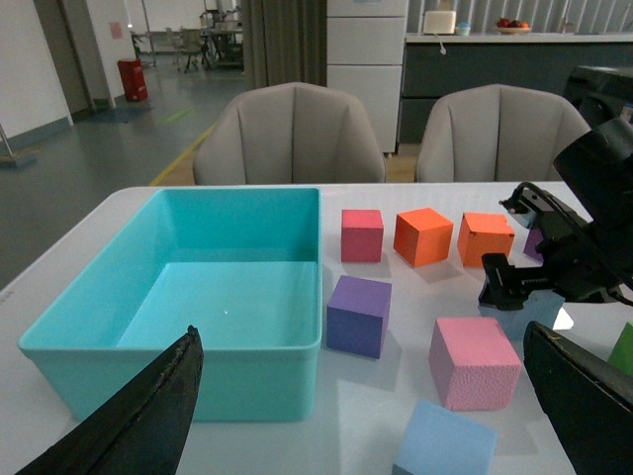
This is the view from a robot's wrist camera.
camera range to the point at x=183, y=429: 9 cm
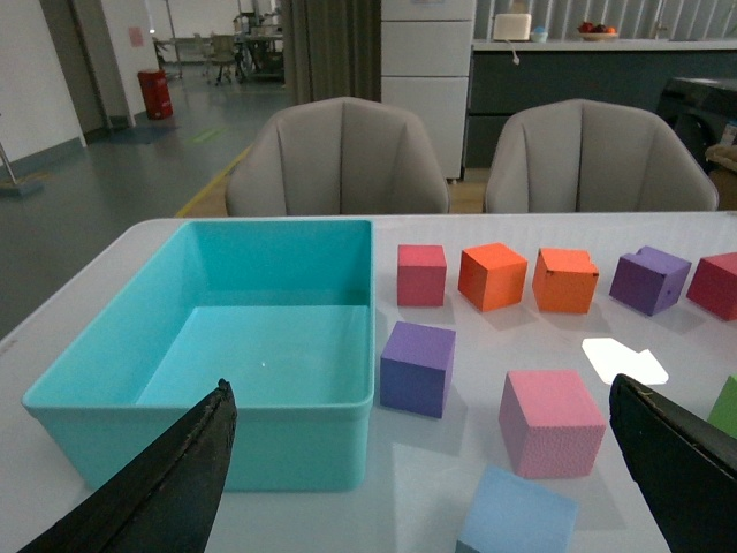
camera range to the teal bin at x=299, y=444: 32 cm
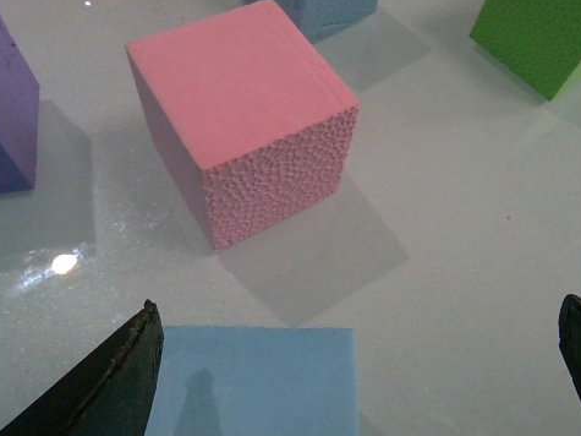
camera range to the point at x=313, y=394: 12 cm
